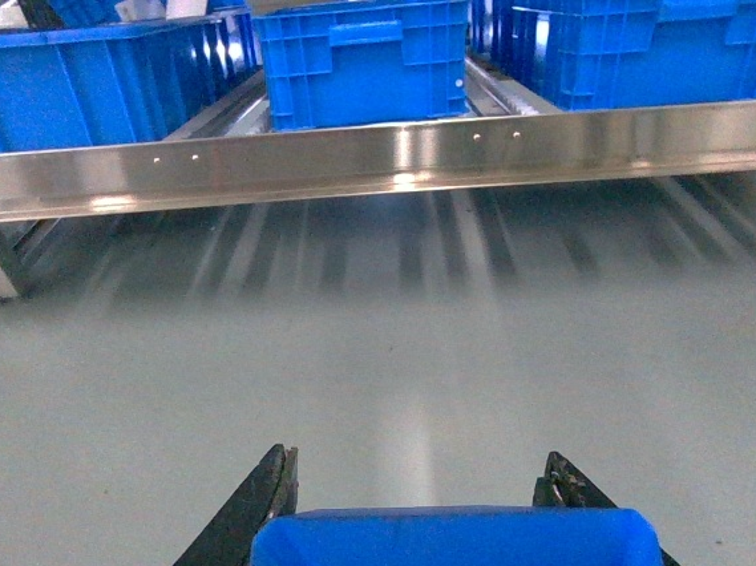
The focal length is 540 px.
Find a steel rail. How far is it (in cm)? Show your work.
Pixel: (342, 152)
Edges: (364, 126), (368, 194)
Apparent size = √((368 - 364)² + (194 - 126)²) = 68 px
Physical size ≈ 9.7 cm
Distance = focal length × physical size / apparent size = 540 × 9.7 / 68 = 77.0 cm
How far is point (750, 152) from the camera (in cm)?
79.9
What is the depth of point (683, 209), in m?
1.266
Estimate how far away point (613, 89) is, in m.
0.803
